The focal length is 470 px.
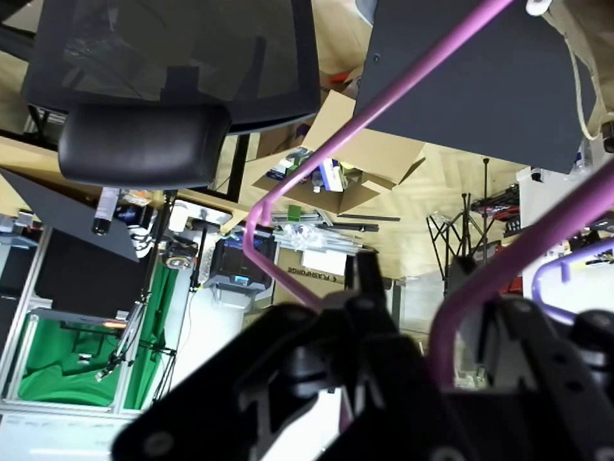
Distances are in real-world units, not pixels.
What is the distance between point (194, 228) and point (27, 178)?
61.1 cm

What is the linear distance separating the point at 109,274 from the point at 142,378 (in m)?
1.68

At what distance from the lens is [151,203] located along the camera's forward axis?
1836 millimetres

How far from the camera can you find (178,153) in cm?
74.4

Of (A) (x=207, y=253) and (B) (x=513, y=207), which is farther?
(B) (x=513, y=207)

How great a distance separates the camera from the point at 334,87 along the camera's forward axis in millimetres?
2365

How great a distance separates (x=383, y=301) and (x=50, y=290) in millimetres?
2870

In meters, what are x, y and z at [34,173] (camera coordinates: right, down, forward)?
(-0.971, -0.205, 1.733)

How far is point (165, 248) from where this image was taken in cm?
202.0

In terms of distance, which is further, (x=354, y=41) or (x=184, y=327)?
(x=184, y=327)

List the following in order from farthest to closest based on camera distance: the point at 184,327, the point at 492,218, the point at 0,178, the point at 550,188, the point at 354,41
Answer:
the point at 184,327
the point at 492,218
the point at 550,188
the point at 354,41
the point at 0,178

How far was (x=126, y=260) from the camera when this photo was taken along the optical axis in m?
2.78

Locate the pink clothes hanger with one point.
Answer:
[591,200]

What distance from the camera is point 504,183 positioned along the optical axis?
3.00 meters

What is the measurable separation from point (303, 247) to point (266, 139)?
7.347ft

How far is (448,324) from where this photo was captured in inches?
4.70

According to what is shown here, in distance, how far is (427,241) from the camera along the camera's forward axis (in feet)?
13.56

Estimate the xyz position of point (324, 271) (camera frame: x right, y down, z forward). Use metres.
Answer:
(0.184, 0.427, 4.846)
